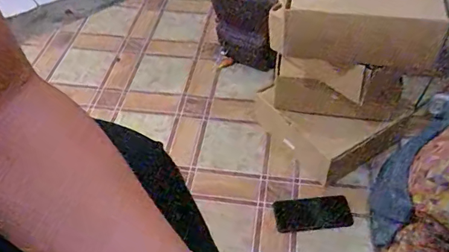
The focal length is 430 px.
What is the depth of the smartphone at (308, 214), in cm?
90.1
